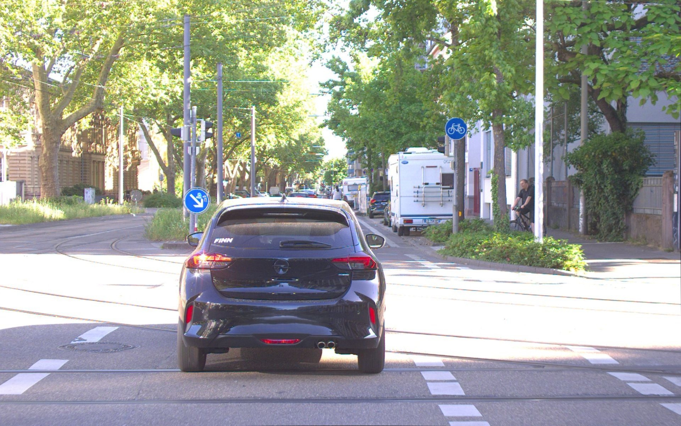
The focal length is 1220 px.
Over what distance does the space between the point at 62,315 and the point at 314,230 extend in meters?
6.24

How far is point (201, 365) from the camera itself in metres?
9.29

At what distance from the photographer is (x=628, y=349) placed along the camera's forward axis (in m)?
11.8

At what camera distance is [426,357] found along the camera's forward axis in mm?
11209

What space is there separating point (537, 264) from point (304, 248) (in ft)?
51.1

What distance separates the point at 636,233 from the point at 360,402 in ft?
83.0

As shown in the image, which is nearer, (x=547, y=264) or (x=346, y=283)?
(x=346, y=283)

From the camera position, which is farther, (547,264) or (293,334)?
(547,264)

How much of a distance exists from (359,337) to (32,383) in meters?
2.63

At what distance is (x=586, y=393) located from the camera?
930 centimetres

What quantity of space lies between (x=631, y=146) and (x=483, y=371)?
2312 centimetres

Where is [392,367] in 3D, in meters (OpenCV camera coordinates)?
(0.42, 1.21, 9.35)

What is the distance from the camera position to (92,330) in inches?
520

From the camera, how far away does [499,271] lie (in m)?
22.7

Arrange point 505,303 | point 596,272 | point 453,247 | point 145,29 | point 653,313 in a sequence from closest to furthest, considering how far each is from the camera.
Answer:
point 653,313, point 505,303, point 596,272, point 453,247, point 145,29

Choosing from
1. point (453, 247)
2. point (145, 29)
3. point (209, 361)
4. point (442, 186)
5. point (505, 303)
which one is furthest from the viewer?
point (145, 29)

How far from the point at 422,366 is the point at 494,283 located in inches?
366

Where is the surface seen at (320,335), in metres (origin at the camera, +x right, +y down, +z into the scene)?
(-0.13, 0.93, 9.00)

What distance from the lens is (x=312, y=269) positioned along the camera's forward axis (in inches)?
354

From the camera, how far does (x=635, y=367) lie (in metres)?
10.6

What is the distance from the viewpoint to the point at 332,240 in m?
9.23

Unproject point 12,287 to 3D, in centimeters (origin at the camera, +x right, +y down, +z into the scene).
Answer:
(-492, 118, 1836)

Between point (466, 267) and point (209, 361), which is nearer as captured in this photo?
point (209, 361)
